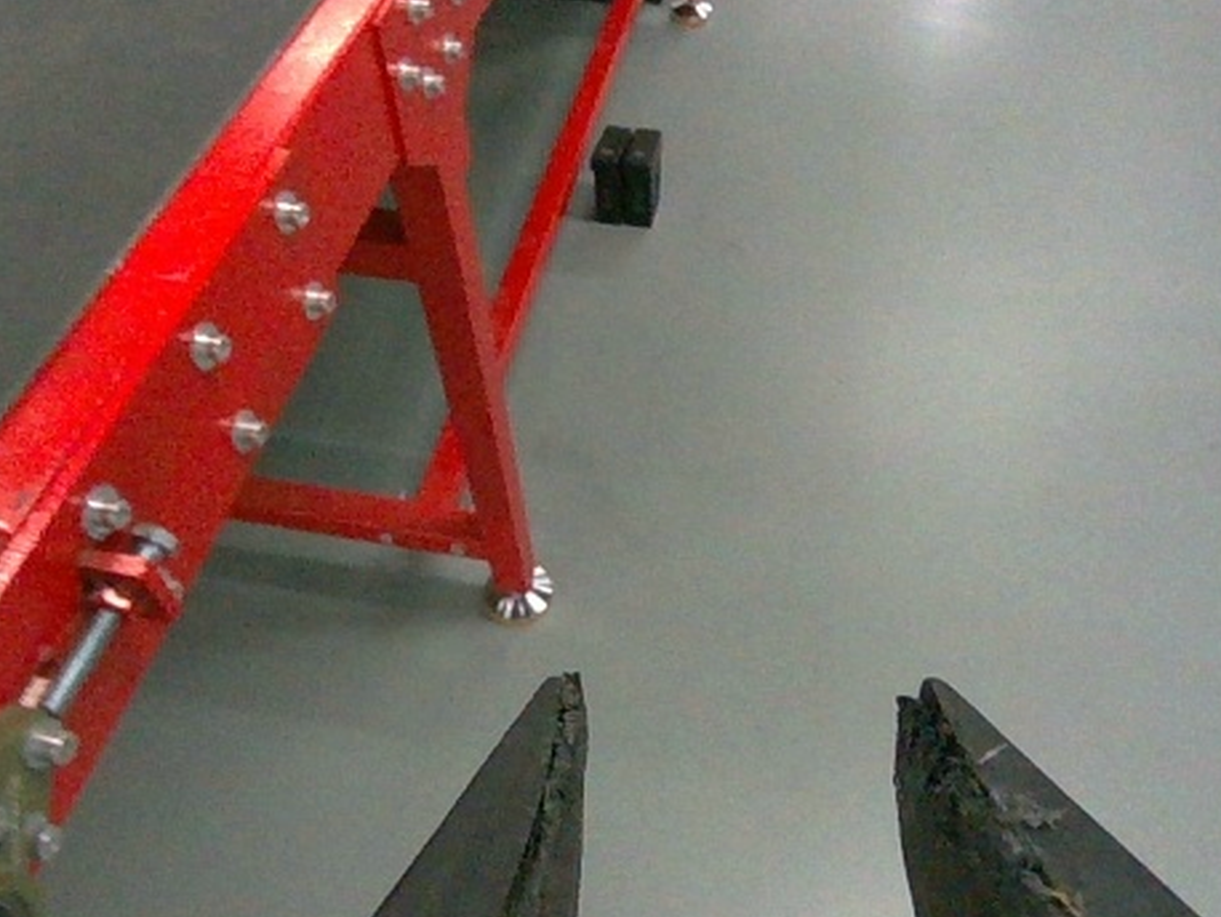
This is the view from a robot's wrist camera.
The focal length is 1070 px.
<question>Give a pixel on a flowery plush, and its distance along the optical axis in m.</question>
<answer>Not visible</answer>
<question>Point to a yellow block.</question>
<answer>Not in the image</answer>
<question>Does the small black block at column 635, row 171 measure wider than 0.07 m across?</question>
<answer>Yes</answer>
